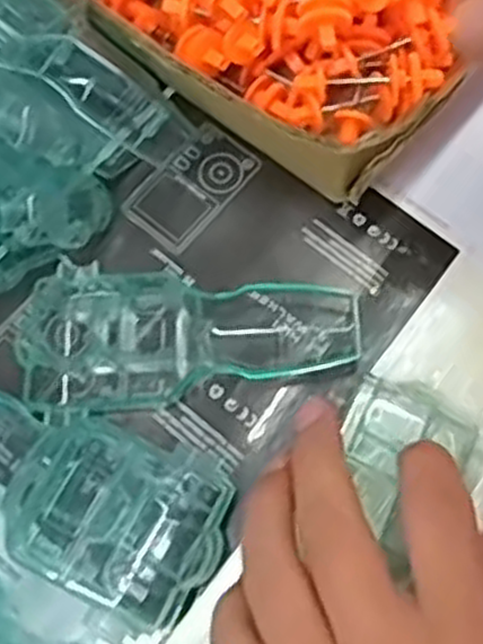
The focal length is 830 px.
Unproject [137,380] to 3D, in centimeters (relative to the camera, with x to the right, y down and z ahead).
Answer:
(-3.9, 2.1, 33.8)

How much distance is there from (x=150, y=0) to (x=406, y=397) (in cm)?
20.6

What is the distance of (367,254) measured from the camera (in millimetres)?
343

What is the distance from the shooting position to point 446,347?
0.332m

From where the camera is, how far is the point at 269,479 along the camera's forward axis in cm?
29.7

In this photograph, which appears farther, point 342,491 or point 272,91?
point 272,91

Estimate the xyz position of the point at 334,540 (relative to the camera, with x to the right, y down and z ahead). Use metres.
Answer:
(0.030, 0.066, 0.273)

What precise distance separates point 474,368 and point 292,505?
96mm

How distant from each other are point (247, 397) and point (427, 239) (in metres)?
0.098

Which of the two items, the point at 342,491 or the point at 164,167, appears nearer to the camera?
the point at 342,491

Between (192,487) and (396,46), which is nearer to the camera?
(192,487)

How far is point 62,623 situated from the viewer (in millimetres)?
317

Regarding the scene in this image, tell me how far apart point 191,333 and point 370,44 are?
5.63 inches

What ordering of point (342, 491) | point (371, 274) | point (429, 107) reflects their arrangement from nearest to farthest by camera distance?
point (342, 491) < point (429, 107) < point (371, 274)

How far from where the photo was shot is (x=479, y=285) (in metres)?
0.343

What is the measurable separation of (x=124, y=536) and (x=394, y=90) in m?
0.193

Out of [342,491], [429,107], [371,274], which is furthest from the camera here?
[371,274]

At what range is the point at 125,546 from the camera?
0.955ft

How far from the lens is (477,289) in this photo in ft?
1.124

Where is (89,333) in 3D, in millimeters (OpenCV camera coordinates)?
(-59, 3, 344)

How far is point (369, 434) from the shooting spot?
1.010ft

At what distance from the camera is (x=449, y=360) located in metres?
0.331

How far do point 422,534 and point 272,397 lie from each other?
0.288 ft
